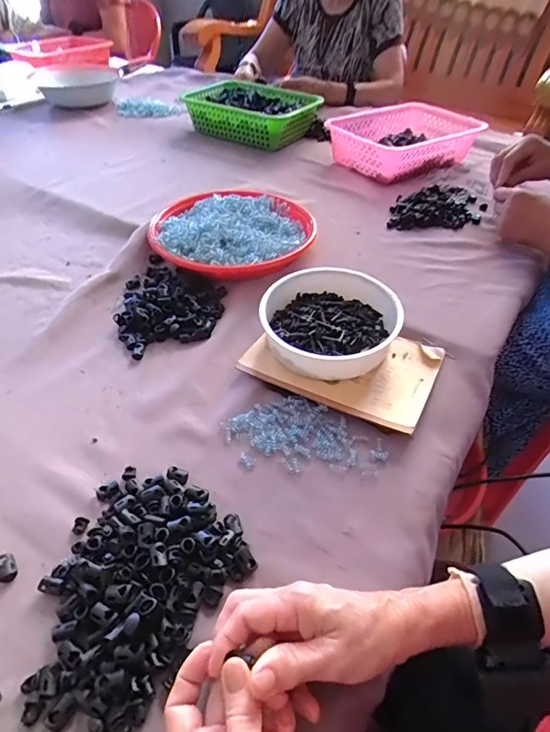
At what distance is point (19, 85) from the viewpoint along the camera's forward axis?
3.948 feet

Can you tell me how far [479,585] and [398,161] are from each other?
78.0 centimetres

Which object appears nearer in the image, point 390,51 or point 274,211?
point 274,211

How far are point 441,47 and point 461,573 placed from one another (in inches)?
81.81

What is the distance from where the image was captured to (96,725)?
0.923 ft

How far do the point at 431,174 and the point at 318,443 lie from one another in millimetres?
713

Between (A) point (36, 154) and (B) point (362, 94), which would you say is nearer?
(A) point (36, 154)

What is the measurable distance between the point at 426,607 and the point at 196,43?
249.1 centimetres

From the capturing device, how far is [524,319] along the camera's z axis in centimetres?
74.3

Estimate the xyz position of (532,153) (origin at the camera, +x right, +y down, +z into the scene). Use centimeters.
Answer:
(44.5, -36.8, 76.1)

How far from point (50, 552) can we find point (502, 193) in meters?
0.777

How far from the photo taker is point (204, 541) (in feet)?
1.161

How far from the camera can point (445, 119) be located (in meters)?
1.024

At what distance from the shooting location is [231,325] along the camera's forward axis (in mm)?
575

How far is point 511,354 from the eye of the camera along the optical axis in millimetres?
736

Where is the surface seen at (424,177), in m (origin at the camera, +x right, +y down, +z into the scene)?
(0.303, -0.383, 0.897)

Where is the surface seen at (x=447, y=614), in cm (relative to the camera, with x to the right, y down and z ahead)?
(11.2, 16.2, 28.6)

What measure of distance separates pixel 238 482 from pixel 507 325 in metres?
0.409

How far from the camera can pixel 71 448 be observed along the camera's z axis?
44.1 cm

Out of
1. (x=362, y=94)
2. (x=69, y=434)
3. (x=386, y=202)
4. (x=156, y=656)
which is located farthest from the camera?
(x=362, y=94)

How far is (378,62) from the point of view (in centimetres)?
124.4

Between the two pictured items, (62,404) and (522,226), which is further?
(522,226)

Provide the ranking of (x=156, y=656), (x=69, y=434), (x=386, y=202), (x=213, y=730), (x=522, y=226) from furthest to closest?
(x=386, y=202) → (x=522, y=226) → (x=69, y=434) → (x=156, y=656) → (x=213, y=730)
